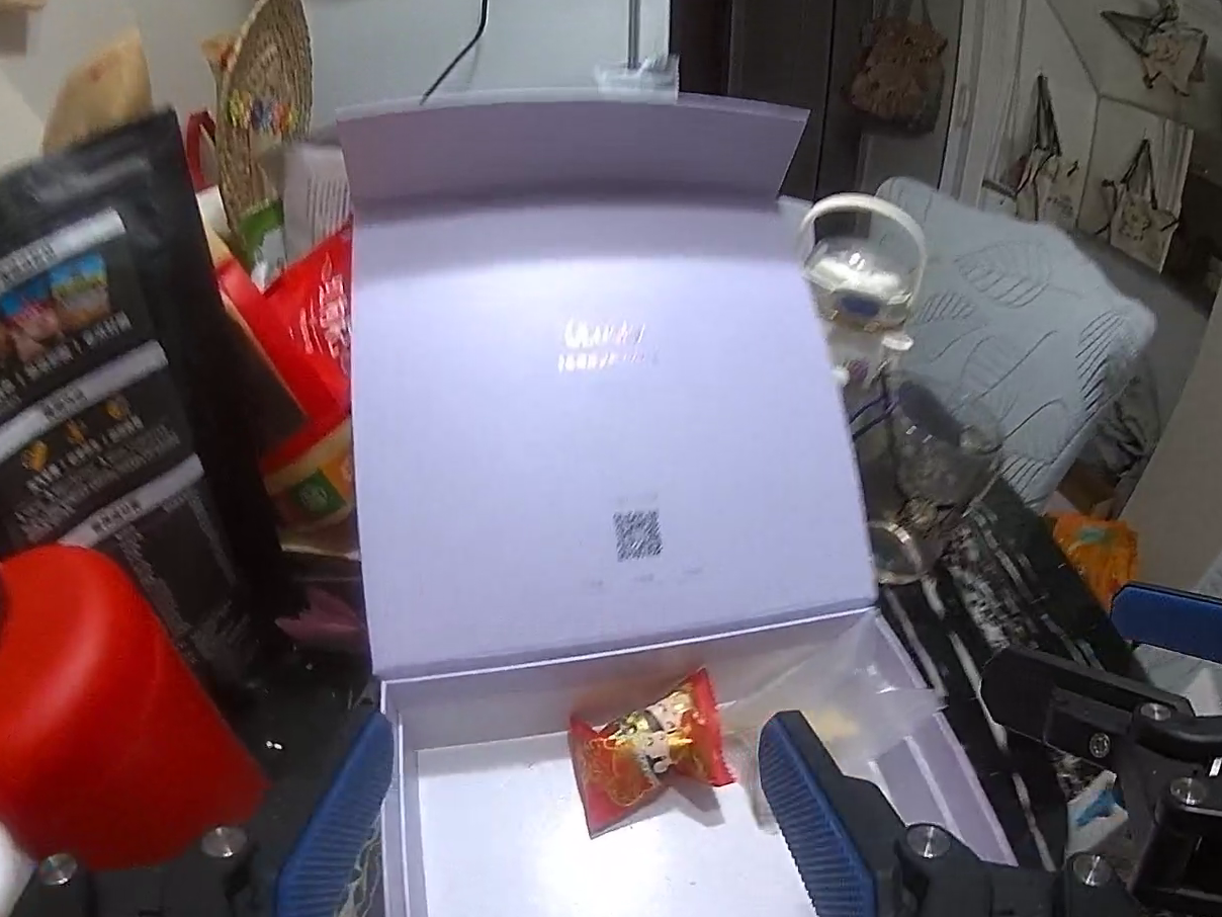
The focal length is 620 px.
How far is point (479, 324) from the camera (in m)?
0.256
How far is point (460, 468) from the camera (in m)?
0.247
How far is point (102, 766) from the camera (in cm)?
12.4
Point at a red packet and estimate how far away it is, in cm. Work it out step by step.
Position in the image: (620, 759)
Opposite edges: (577, 778), (719, 725)
Span in the image = √((719 - 577)² + (778 - 725)²) = 152 px
Physical span ≈ 6.3 cm
Distance from the camera = focal length × physical span / span in the image = 620 × 6.3 / 152 = 25.7 cm
